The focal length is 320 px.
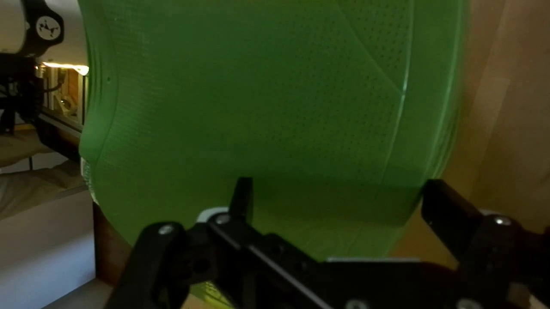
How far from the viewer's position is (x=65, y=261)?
2.133m

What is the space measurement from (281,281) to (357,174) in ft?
0.306

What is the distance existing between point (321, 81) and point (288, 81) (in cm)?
1.6

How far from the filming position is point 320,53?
0.151m

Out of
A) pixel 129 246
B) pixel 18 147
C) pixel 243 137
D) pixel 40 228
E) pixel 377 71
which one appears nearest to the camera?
pixel 377 71

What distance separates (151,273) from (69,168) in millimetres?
1762

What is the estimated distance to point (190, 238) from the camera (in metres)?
0.113

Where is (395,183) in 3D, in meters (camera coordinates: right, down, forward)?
(0.059, 0.014, 0.158)

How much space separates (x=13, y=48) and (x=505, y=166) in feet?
2.327

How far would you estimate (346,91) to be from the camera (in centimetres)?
15.2

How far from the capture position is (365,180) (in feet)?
0.531

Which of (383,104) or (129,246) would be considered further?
(129,246)

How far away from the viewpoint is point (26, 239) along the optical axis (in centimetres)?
184.9

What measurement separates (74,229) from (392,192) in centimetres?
246.3

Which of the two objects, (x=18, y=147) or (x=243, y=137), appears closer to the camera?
(x=243, y=137)

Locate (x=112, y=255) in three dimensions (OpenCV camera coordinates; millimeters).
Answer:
(-1191, 721, 2279)

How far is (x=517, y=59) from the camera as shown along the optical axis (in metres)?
0.295

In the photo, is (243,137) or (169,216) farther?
(169,216)

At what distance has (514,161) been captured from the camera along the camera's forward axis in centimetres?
31.6

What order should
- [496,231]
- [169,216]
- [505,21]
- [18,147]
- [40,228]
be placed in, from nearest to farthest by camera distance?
1. [496,231]
2. [169,216]
3. [505,21]
4. [18,147]
5. [40,228]

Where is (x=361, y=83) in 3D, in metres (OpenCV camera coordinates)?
(0.040, -0.034, 0.149)

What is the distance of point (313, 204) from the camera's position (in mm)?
175

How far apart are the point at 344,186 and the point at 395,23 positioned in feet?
0.265
